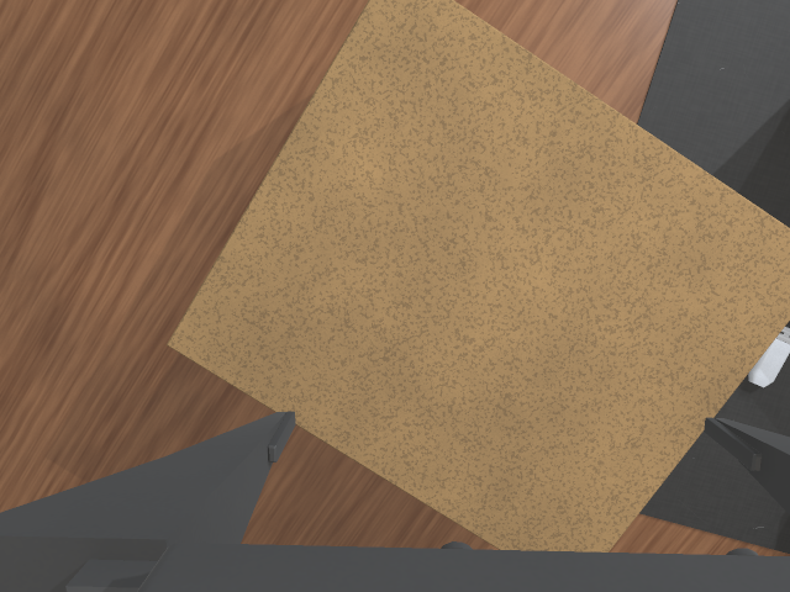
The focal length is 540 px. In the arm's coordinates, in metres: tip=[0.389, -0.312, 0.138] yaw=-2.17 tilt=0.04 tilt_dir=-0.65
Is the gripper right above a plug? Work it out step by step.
Plug: pixel (772, 360)
Going straight down, the gripper lands at: (459, 331)
Gap right in the picture ≈ 0.203 m
Gap up in the picture ≈ -0.037 m
Picture right, in the arm's axes = (cos(yaw), sin(yaw)) = (cos(-2.17), sin(-2.17)) = (-0.564, -0.826)
Picture up, in the arm's axes = (-sin(yaw), cos(yaw)) = (0.826, -0.564)
Move = gap right * picture right + gap up * picture up = 0.203 * (-0.564, -0.826) + (-0.037) * (0.826, -0.564) = (-0.145, -0.147) m
Goal = tip + move = (0.389, -0.312) + (-0.145, -0.147) = (0.244, -0.459) m
Distance to move = sqrt((-0.145)^2 + (-0.147)^2) = 0.206 m
Lined up (within 0.02 m)? 0.206 >= 0.02, so no
